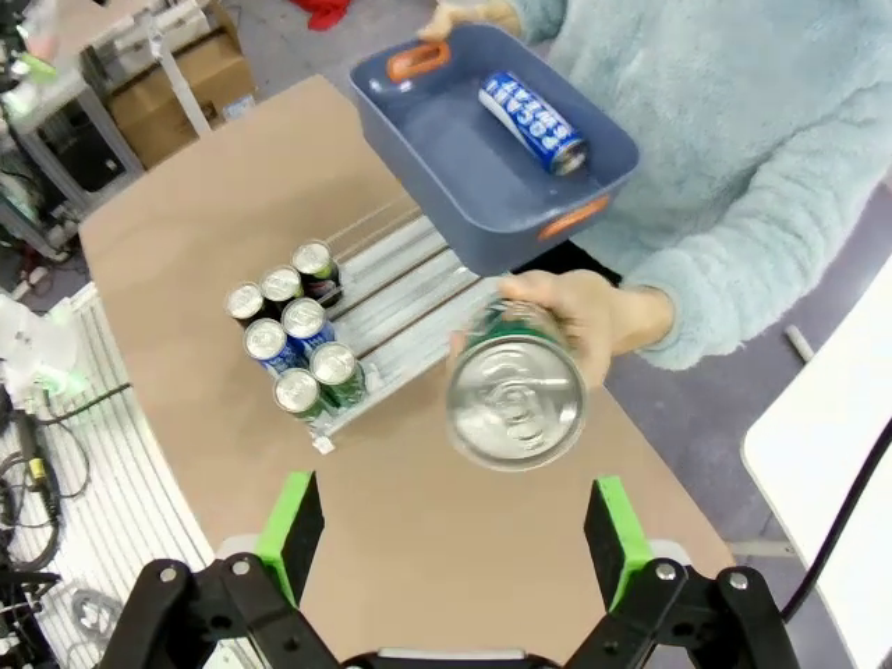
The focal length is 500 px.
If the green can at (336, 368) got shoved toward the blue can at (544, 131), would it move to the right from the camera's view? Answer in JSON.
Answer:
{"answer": "yes"}
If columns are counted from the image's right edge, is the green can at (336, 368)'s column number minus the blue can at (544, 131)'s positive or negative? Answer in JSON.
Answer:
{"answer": "positive"}
